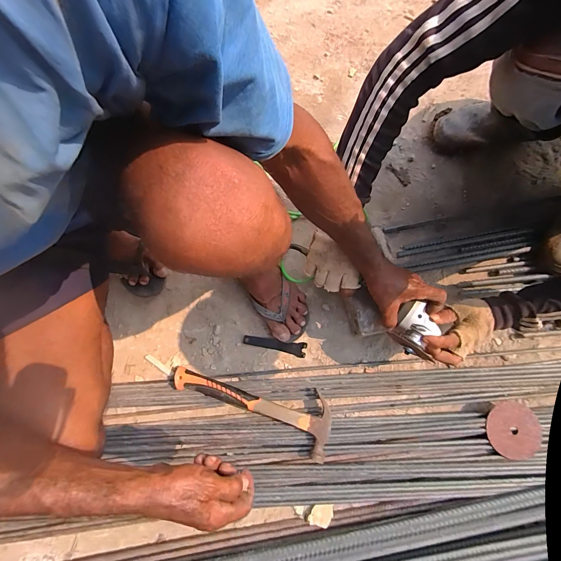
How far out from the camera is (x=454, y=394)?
635 millimetres

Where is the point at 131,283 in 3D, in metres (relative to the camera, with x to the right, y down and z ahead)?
(-0.336, 0.006, 0.683)

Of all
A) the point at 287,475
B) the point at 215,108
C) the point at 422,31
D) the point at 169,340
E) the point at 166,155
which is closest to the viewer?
the point at 215,108

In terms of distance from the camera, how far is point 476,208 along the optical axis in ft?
2.392

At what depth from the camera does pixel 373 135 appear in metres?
0.427

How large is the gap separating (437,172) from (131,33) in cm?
78.5

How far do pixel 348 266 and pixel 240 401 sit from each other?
34.4 centimetres

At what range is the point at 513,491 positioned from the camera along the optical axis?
0.568 metres

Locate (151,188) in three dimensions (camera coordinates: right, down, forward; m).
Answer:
(-0.090, -0.064, 0.211)

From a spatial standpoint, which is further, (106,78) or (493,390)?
(493,390)

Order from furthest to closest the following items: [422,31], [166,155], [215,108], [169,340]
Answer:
[169,340]
[422,31]
[166,155]
[215,108]

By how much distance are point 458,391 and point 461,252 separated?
12.00 inches

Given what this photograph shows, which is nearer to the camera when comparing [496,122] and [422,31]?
[422,31]

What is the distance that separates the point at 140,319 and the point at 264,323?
0.287m

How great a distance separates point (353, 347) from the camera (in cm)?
66.5

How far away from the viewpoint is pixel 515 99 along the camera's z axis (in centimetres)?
42.5

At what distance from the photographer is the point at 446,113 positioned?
0.742 metres

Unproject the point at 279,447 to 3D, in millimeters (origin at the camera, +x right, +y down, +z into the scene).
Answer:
(-2, 337, 608)

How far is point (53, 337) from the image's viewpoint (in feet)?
1.296

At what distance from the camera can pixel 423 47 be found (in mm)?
359

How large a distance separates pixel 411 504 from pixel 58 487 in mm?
589

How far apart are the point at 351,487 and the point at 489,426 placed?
298 millimetres

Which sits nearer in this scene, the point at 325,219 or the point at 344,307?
the point at 325,219
